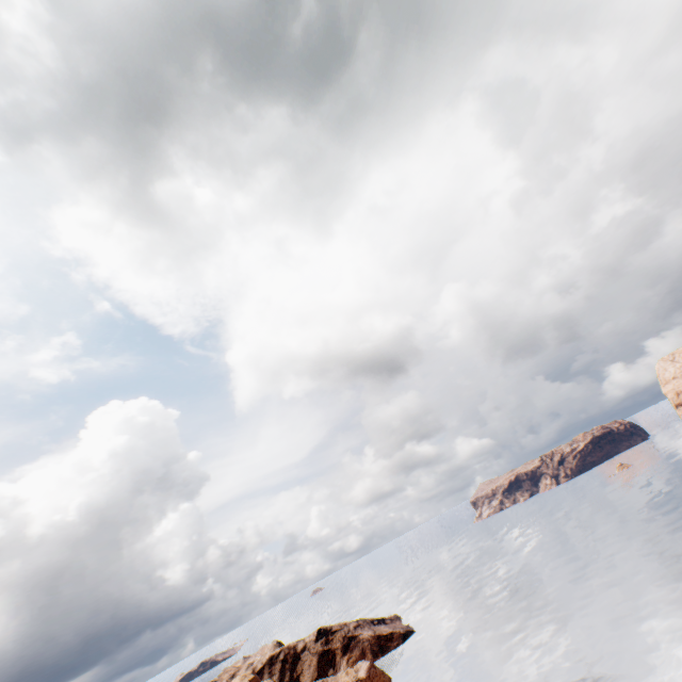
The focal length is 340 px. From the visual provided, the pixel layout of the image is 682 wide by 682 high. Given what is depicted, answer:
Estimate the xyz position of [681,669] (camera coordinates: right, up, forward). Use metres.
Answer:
(32.32, -31.21, 32.38)

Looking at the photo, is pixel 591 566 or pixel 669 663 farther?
pixel 591 566

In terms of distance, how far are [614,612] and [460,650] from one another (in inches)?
1027

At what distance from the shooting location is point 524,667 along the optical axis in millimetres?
44969

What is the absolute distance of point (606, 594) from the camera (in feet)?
170

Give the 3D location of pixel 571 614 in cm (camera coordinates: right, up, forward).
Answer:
(3476, -4118, 5138)

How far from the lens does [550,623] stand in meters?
51.9

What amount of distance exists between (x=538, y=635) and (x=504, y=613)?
15085 mm

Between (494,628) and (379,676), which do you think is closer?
(379,676)

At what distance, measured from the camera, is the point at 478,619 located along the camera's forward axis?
6688cm

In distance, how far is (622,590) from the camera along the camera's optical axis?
50.4 meters

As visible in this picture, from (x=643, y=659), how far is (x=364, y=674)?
3383 centimetres

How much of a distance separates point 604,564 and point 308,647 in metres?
65.2

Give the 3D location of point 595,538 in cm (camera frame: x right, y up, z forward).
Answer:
(5692, -4427, 7638)

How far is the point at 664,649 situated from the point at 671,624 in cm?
463

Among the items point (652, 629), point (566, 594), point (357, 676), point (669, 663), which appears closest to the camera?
point (669, 663)

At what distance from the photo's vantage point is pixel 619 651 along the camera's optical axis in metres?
38.8

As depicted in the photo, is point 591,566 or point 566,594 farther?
point 591,566

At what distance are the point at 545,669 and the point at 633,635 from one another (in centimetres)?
1122

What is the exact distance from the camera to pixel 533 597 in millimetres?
63875

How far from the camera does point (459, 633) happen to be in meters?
65.2

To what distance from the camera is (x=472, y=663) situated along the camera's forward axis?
52.6m

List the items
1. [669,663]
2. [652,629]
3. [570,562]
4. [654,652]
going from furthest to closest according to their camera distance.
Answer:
[570,562] → [652,629] → [654,652] → [669,663]
